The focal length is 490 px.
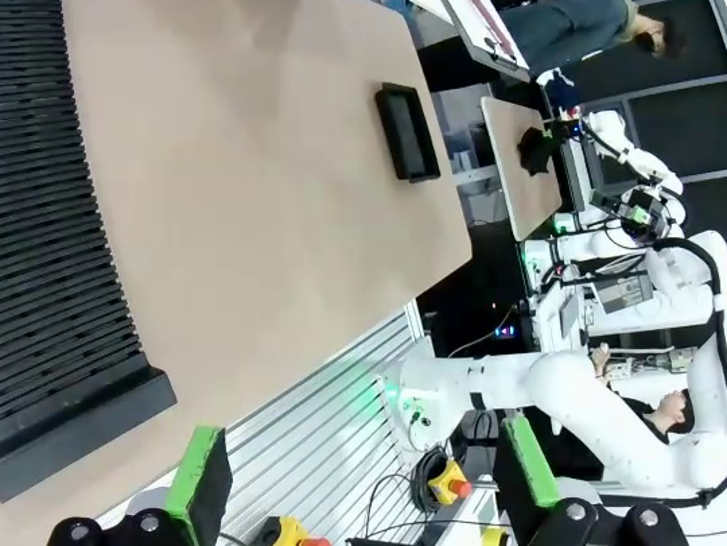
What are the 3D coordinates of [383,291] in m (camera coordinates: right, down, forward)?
(0.031, 0.029, 0.765)

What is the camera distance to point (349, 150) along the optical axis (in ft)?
2.450

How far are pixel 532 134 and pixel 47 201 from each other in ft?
7.321

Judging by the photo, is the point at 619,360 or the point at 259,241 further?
the point at 619,360

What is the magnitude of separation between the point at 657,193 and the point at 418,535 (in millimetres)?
891

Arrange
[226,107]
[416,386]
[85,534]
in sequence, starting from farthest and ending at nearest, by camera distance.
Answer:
[416,386]
[226,107]
[85,534]

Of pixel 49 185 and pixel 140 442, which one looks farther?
pixel 140 442

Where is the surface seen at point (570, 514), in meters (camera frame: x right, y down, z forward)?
(0.047, 0.054, 0.094)

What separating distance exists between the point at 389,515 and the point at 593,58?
4509 millimetres

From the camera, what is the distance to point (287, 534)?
636 mm

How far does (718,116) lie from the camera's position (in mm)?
3519

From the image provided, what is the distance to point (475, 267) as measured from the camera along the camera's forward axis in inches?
82.76

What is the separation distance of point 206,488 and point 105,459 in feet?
1.056

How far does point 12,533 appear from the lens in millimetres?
268

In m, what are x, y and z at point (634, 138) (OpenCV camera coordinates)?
(2.582, -1.315, 4.059)

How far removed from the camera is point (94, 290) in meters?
0.360

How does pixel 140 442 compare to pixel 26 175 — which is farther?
pixel 140 442

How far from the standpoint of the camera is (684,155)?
3.834 metres

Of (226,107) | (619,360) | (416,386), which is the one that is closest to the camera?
(226,107)

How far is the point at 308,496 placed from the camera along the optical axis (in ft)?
2.488

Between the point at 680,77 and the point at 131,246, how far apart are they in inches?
189.36

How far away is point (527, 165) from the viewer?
2112mm

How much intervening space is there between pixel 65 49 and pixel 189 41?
0.592ft
